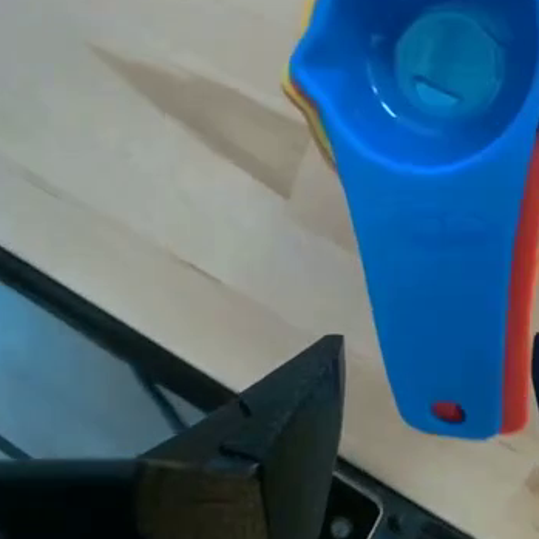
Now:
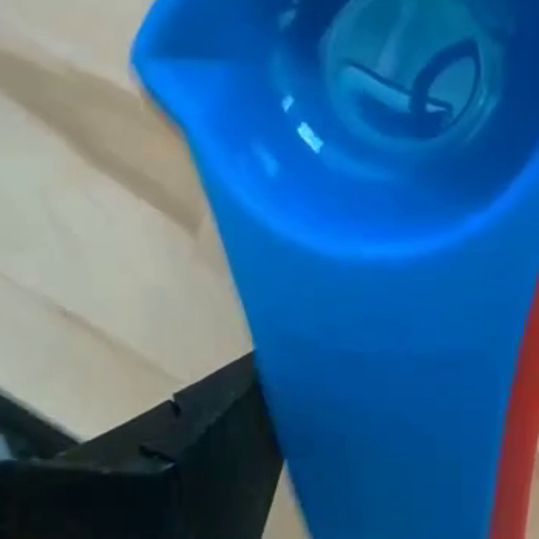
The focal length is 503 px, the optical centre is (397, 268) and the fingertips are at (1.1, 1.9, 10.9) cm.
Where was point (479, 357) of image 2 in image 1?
[496, 240]
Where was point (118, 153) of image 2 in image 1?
[233, 141]
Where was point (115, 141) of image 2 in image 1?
[232, 132]
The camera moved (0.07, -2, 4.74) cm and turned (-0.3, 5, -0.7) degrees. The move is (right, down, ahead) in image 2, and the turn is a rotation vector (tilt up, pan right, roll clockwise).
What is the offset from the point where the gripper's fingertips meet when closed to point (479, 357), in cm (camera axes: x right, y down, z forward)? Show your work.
Match in image 1: (496, 240)
Lens distortion: small
Corrected for the turn = (496, 240) rotated by (0.3, -5, 0.7) degrees = (451, 239)
Parallax in y = 239 − 357 = -118 px
Pixels from centre = 239 − 268 = -29 px
Depth = (focal length × move down − pixels from centre × move ahead) ÷ parallax = (503 × (-2) − (-29) × 4.74) ÷ (-118) = (-1006 − (-137.46)) ÷ (-118) = -868.54 ÷ (-118) = 7.4 cm
Right of the camera = (x − centre x) × depth ÷ focal length = (479 − 397) × 7.4 ÷ 503 = 1.2 cm
Down from the camera = (y − centre y) × depth ÷ focal length = (357 − 268) × 7.4 ÷ 503 = 1.3 cm
Offset = (right, down, depth) − fingertips = (1.2, 1.3, 7.4) − (1.1, 1.9, 10.9) = (0.1, -0.6, -3.5) cm
Would the fingertips close on that exact spot? maybe
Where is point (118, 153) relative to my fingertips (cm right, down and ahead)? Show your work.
Match in image 1: (233, 141)
Lens distortion: small
Corrected for the turn = (233, 141) rotated by (0.3, -5, 0.7) degrees = (184, 132)
Parallax in x = 184 − 118 = 66 px
Pixels from centre = 184 − 397 = -213 px
Depth = (focal length × move right − pixels from centre × move ahead) ÷ parallax = (503 × 0.07 − (-213) × 4.74) ÷ 66 = (35.21 − (-1009.62)) ÷ 66 = 1044.83 ÷ 66 = 15.8 cm
Right of the camera = (x − centre x) × depth ÷ focal length = (118 − 397) × 15.8 ÷ 503 = -8.8 cm
Down from the camera = (y − centre y) × depth ÷ focal length = (153 − 268) × 15.8 ÷ 503 = -3.6 cm
Offset = (right, down, depth) − fingertips = (-8.8, -3.6, 15.8) − (1.1, 1.9, 10.9) = (-9.9, -5.5, 4.9) cm
Would the fingertips close on that exact spot? no
